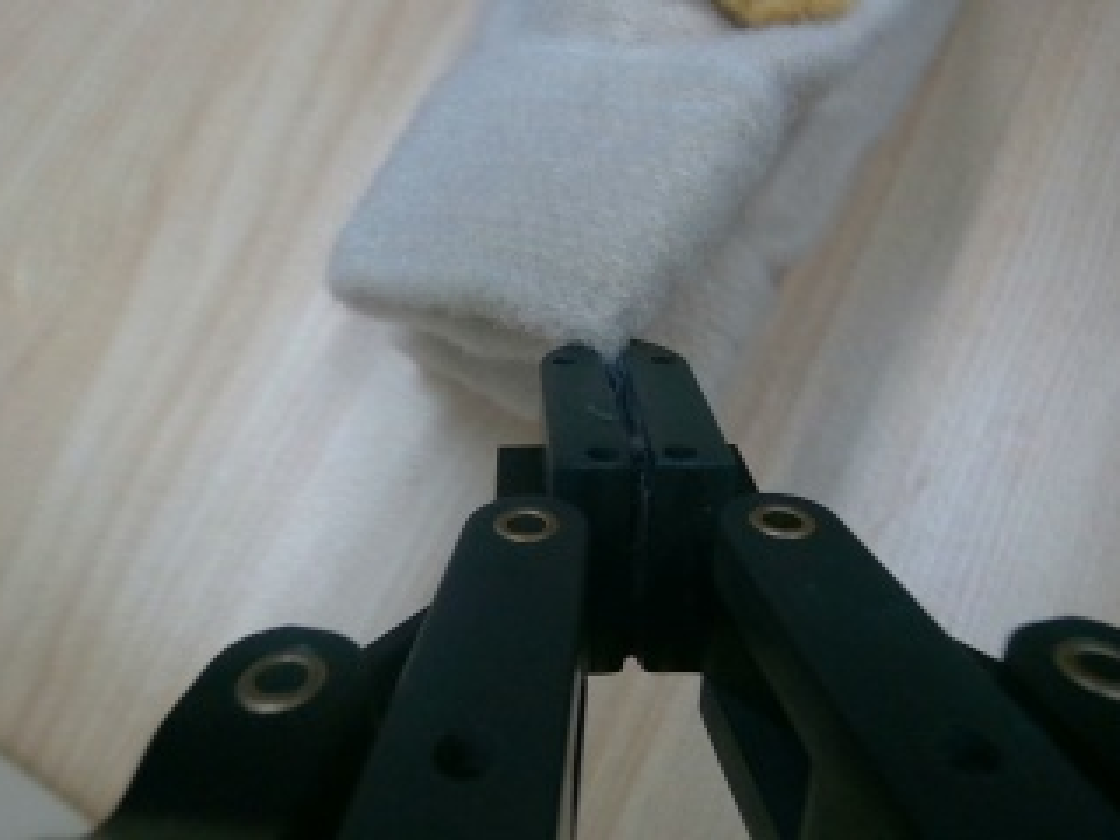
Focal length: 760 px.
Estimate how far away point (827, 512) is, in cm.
7.9
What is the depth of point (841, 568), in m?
0.070
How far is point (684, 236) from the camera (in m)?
0.130
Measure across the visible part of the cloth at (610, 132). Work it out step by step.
Actual size: about 8.7 cm
Edges: (475, 46), (803, 254)
Size in the image = sqrt((803 - 475)^2 + (254 - 46)^2) = 388 px
